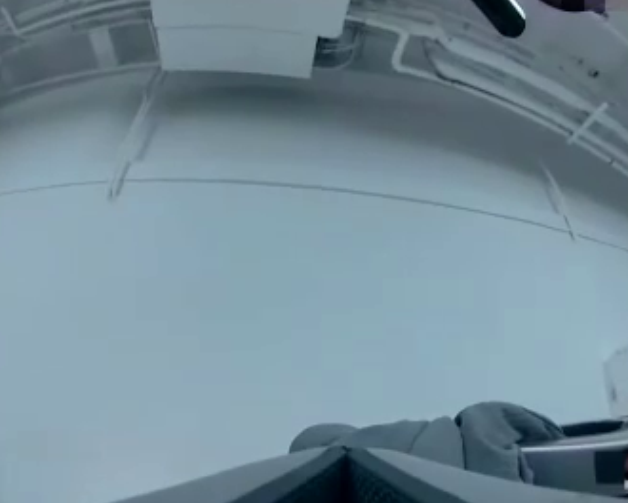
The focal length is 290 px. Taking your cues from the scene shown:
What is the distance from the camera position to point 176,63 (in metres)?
1.55

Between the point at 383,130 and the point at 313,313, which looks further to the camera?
the point at 383,130

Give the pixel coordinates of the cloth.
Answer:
(448, 437)

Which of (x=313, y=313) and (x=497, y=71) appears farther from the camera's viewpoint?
(x=497, y=71)

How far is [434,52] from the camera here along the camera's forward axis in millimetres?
1503

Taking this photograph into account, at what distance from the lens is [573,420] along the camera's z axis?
0.89 m

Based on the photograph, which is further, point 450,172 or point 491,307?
point 450,172

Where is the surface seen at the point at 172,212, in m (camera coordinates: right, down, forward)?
(-0.632, -0.187, 1.262)

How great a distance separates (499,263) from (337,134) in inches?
46.08

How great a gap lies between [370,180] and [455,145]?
2.724 feet

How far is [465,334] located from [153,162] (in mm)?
1716

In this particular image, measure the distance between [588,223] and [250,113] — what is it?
2.56m

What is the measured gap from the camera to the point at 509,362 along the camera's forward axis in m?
1.03

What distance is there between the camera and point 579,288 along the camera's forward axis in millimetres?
1324

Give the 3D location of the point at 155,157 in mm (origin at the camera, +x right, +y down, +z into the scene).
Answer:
(-839, -517, 1465)

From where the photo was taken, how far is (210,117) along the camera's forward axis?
1.69 m

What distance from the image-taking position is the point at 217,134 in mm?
1596

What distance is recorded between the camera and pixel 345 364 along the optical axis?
971 millimetres
